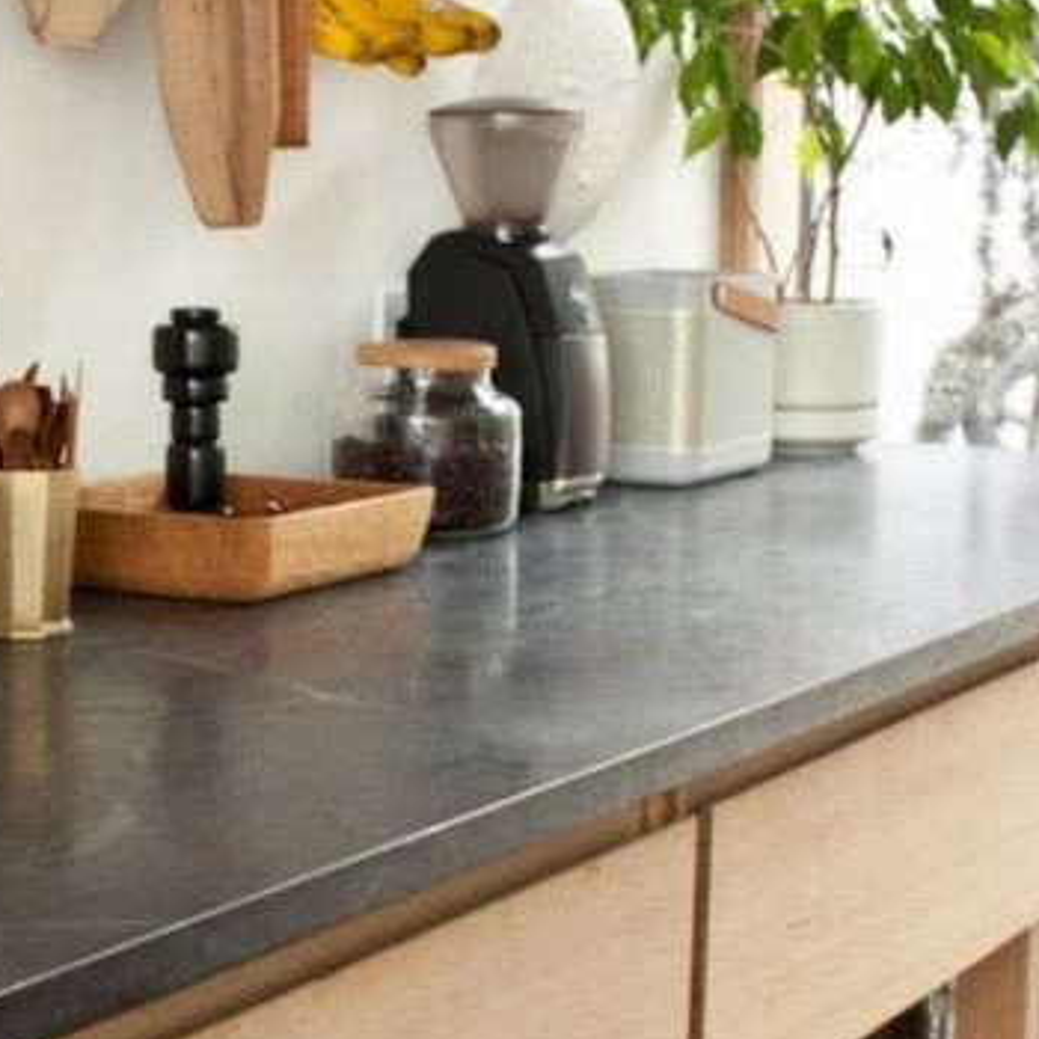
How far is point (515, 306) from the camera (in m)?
2.45
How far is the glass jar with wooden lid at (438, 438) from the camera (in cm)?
227.0
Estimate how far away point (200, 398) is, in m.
2.07
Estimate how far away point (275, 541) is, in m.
2.01
